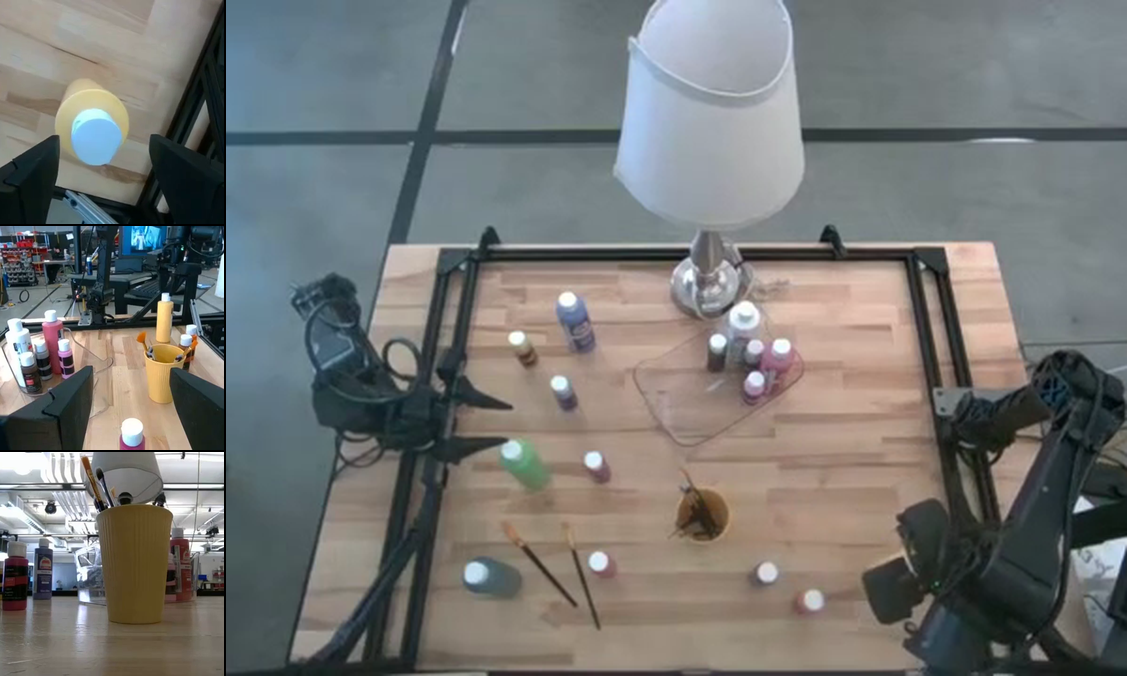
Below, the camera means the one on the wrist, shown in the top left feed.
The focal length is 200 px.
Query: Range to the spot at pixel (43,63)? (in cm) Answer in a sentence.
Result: It's 24.3 centimeters away.
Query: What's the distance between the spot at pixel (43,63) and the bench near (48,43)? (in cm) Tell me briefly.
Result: roughly 2.5 centimeters
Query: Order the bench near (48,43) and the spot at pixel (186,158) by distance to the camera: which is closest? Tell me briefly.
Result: Should be the spot at pixel (186,158).
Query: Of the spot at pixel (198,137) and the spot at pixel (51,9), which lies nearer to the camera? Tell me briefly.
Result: The spot at pixel (51,9), by the look of it.
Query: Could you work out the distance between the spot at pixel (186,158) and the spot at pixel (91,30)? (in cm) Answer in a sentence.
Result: It's about 20.9 centimeters.
